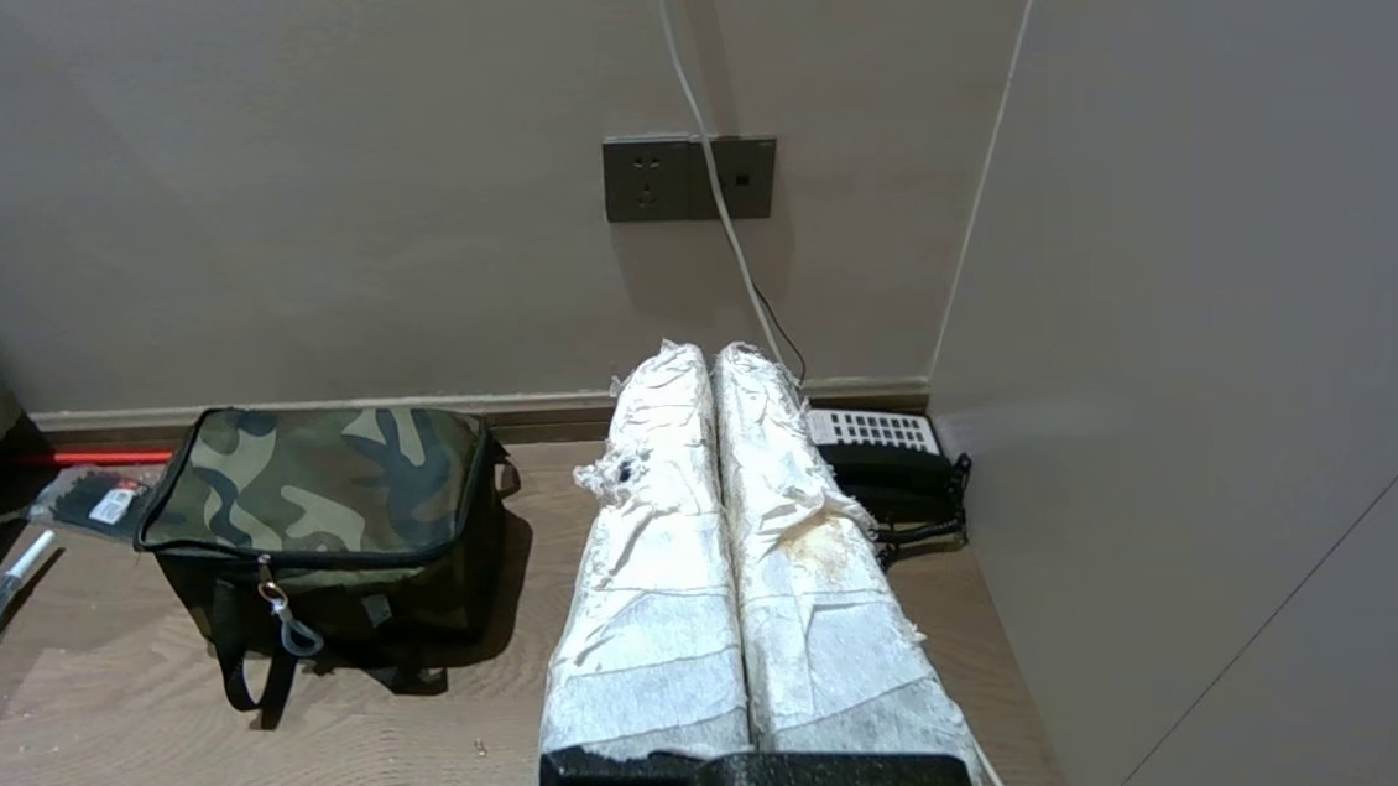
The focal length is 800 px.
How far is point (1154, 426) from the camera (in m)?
0.578
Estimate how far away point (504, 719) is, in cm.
79.0
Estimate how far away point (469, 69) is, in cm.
75.0
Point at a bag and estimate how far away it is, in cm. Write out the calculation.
Pixel: (321, 531)
Edges: (161, 568), (497, 568)
Size in pixels = 497 - 161 = 336 px
Actual size ~ 31.7 cm
Depth = focal length * actual size / size in pixels = 800 * 31.7 / 336 = 75.5 cm
